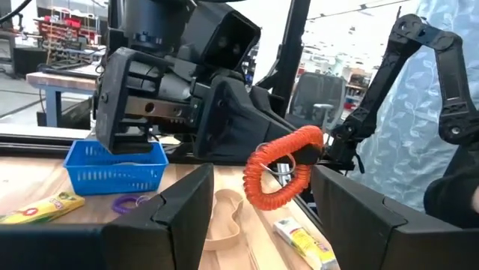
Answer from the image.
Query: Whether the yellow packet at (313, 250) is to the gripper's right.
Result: yes
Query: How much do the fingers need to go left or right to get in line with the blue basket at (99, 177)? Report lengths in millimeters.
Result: Looks like 234 mm left.
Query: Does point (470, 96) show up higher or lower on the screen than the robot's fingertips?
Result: Point (470, 96) is higher in the picture.
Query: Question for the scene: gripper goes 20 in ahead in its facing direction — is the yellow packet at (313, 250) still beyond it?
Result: no
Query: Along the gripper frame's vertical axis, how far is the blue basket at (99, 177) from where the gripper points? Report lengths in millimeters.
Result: It's 133 mm down in the gripper's frame.
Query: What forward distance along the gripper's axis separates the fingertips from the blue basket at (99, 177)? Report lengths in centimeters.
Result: About 23.6 cm along the axis.
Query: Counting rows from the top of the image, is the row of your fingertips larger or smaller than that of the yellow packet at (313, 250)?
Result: The row number is smaller for the fingertips.
